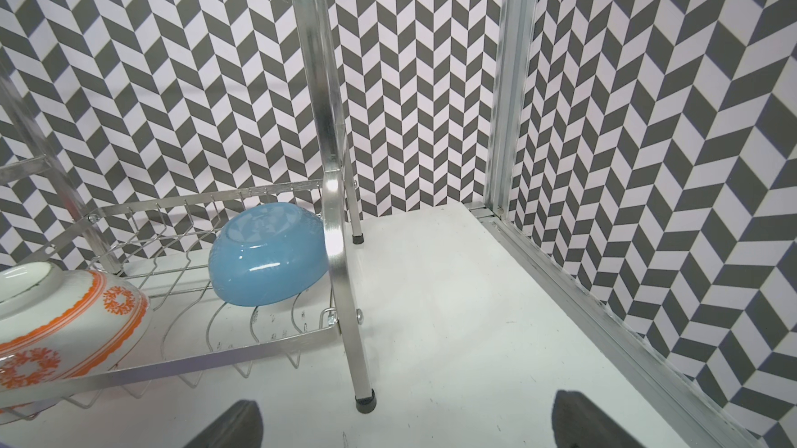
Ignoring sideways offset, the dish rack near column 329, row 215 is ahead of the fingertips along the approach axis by 10 centimetres.
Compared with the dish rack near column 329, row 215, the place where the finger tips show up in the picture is lower.
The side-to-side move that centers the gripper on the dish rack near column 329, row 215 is 3 centimetres left.
